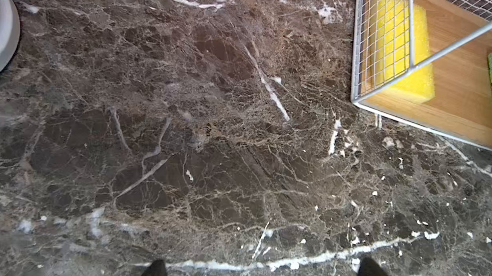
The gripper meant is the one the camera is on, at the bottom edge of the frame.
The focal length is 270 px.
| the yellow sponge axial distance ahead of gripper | 26 centimeters |
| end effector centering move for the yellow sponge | 15 centimeters to the right and 4 centimeters up |
